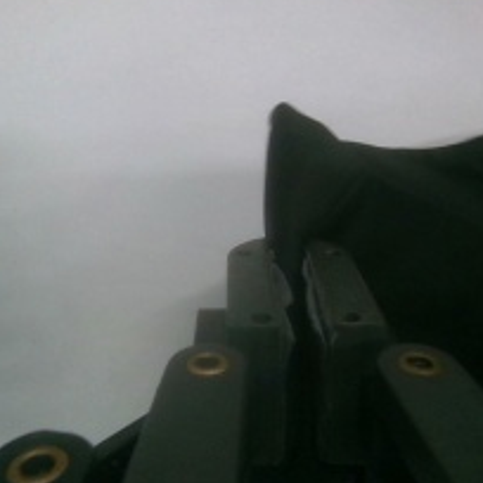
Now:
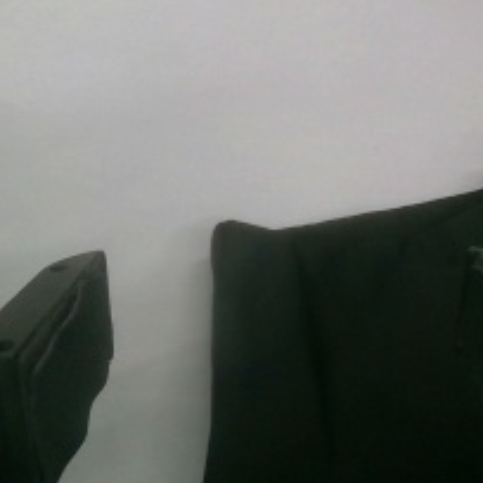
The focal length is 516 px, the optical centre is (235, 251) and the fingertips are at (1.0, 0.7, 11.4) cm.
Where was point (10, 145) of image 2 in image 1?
[34, 163]
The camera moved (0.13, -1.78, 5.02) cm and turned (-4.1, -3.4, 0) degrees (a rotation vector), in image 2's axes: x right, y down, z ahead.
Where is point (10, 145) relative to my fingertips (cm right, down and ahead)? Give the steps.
In image 1: (34, 163)
Lens distortion: small
Without the rotation = (34, 163) rotated by (4.1, 3.4, 0) degrees = (66, 127)
Shift in x = 66 - 10 = 56 px
Pixels from centre = 66 - 235 = -169 px
Depth = (focal length * move right - pixels from centre * move ahead) / shift = (516 * 0.13 - (-169) * 5.02) / 56 = (67.08 - (-848.38)) / 56 = 915.46 / 56 = 16.3 cm
Right of the camera = (x - centre x) * depth / focal length = (10 - 235) * 16.3 / 516 = -7.1 cm
Down from the camera = (y - centre y) * depth / focal length = (145 - 251) * 16.3 / 516 = -3.3 cm
From the fingertips = (right, down, depth) - fingertips = (-7.1, -3.3, 16.3) - (1.0, 0.7, 11.4) = (-8.1, -4.0, 4.9) cm
Between the fingers? no
